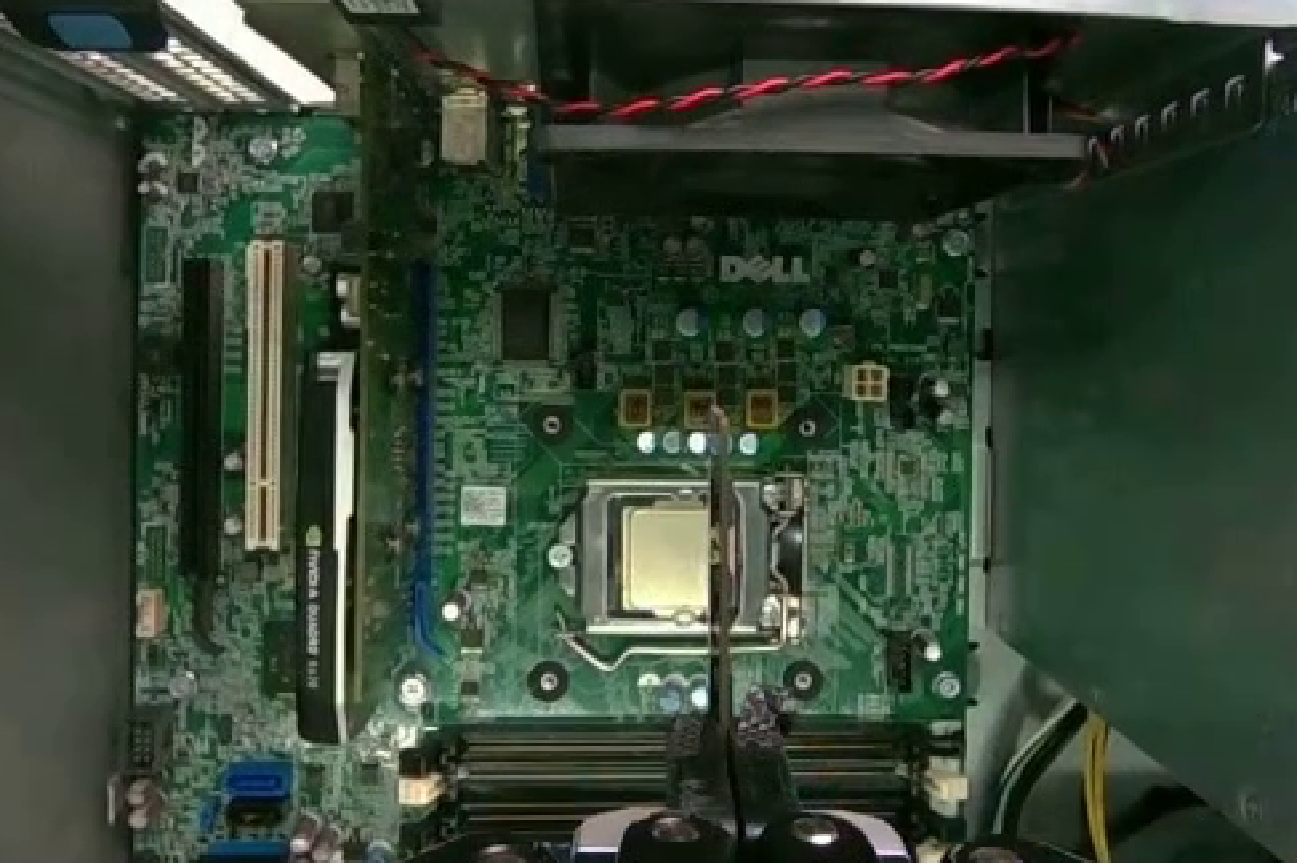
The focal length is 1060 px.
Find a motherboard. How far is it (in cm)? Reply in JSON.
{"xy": [438, 403], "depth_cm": 30.7}
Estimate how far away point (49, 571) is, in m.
0.262
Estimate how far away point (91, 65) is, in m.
0.251
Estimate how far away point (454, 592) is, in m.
0.306
